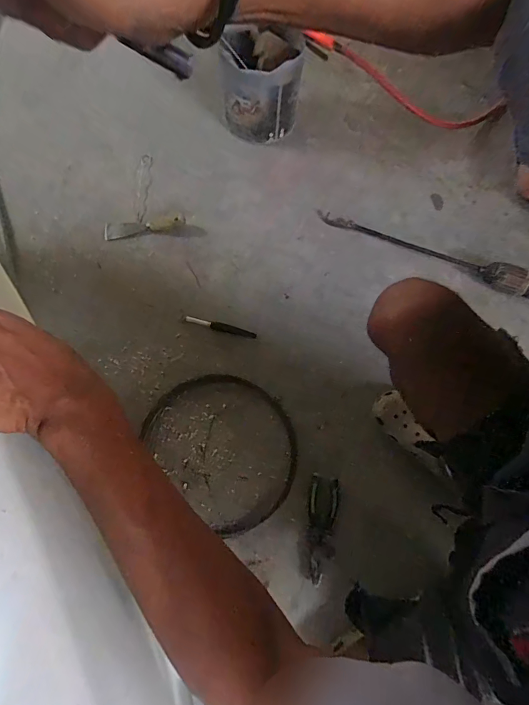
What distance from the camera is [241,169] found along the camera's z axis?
965 millimetres

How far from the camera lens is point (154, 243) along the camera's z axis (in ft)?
2.903

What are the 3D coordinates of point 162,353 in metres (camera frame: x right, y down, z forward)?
(-0.206, 0.002, 0.799)

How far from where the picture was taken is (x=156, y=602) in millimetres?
255

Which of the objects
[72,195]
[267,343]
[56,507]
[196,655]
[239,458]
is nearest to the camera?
[196,655]

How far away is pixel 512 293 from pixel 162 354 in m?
0.743

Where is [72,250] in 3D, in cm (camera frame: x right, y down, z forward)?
(-42.4, -22.5, 87.3)

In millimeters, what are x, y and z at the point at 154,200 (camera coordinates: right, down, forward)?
(-258, -356, 923)

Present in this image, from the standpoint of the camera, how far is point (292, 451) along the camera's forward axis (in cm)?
73.8

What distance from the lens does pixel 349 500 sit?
0.707 m

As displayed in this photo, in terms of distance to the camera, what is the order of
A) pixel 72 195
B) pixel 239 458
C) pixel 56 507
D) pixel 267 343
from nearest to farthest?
pixel 56 507, pixel 239 458, pixel 267 343, pixel 72 195

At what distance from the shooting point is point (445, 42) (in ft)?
0.946

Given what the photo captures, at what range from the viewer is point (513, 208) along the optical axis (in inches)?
35.50

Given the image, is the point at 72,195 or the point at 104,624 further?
the point at 72,195

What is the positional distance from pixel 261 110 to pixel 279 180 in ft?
0.506

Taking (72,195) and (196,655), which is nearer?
(196,655)

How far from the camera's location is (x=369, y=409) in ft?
2.476

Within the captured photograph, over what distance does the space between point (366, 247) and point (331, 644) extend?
748 millimetres

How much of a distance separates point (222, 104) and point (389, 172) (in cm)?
43.1

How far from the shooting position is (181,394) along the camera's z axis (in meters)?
0.769

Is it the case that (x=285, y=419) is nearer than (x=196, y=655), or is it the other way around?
(x=196, y=655)

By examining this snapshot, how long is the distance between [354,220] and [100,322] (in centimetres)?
60.4

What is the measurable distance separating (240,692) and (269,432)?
506 mm
